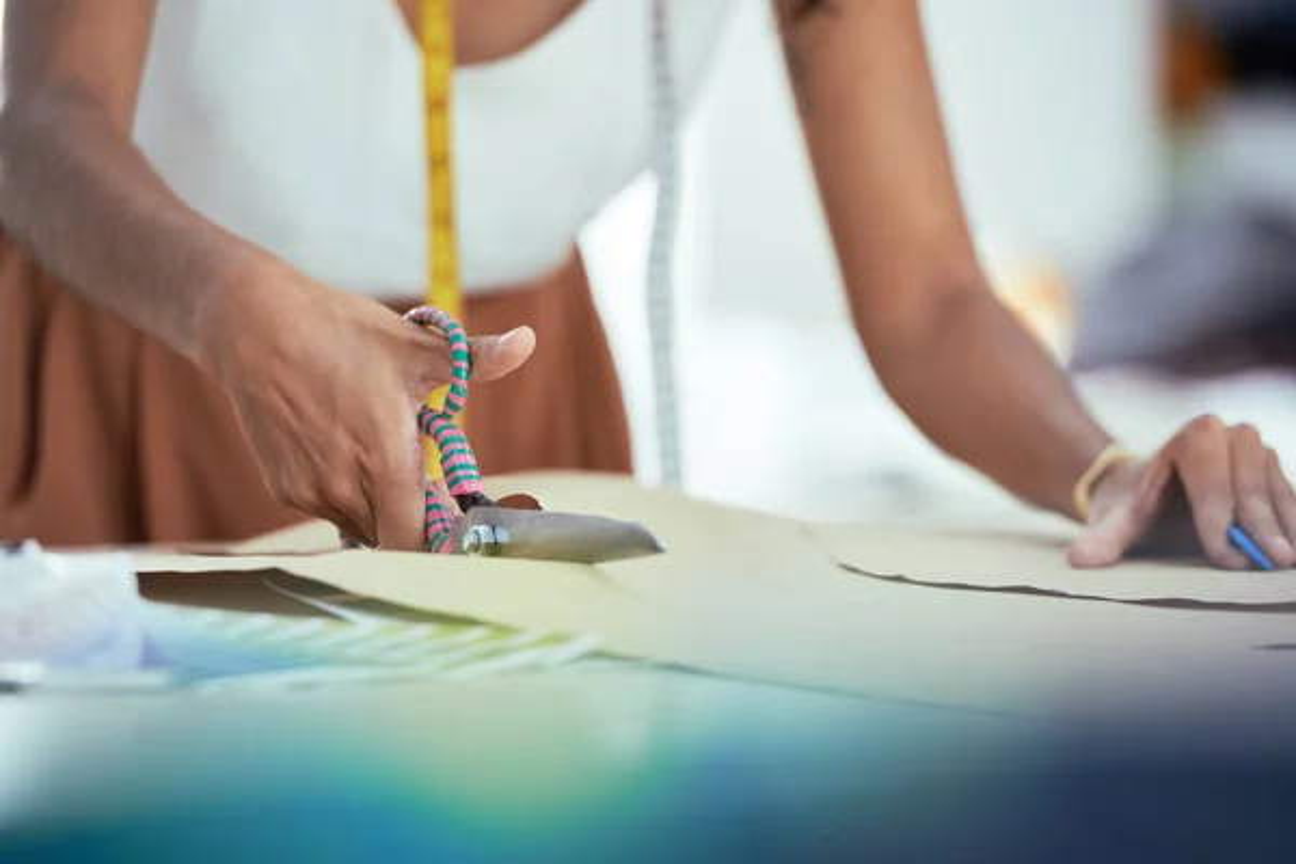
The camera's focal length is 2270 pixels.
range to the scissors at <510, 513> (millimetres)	1163
